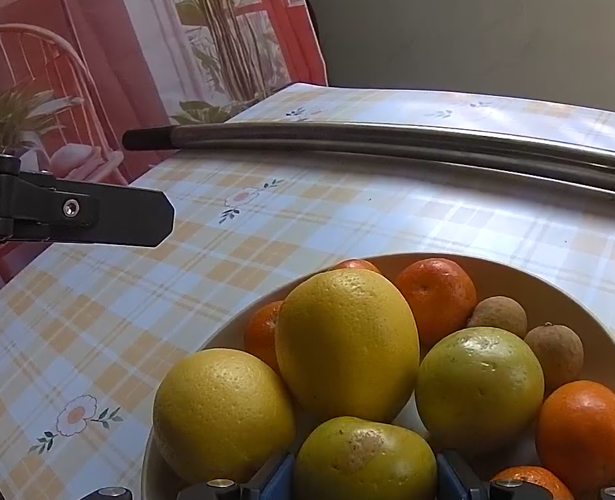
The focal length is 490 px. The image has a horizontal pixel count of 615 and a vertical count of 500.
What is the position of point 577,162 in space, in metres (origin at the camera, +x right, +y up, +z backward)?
(0.178, 0.066, -0.298)

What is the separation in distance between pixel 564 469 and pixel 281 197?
0.313 metres

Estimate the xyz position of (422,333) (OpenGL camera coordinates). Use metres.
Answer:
(0.050, -0.036, -0.211)

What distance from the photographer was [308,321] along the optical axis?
17.5 centimetres

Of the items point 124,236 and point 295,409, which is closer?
point 124,236

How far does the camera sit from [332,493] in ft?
0.375

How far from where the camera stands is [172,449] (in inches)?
6.46

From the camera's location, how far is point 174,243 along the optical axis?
0.393 m

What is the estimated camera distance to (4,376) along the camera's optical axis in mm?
322

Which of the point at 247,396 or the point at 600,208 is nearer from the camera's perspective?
the point at 247,396

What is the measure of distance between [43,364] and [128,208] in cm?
24.1

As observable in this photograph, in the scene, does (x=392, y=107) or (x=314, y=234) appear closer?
(x=314, y=234)

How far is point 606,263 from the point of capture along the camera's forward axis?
0.802 feet

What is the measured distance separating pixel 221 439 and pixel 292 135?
0.351 m

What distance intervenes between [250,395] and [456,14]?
60.25 inches

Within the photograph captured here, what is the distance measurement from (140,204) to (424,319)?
12.9cm

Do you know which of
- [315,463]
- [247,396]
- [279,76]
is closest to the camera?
[315,463]

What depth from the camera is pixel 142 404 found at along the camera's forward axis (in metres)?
0.254

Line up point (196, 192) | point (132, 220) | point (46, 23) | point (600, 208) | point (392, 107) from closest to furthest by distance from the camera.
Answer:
point (132, 220)
point (600, 208)
point (196, 192)
point (392, 107)
point (46, 23)

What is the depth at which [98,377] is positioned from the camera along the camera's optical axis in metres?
0.285

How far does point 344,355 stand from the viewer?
167 millimetres

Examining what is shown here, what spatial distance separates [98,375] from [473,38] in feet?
4.867

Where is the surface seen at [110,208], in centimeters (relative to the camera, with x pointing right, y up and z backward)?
(-5.6, 1.4, -13.5)
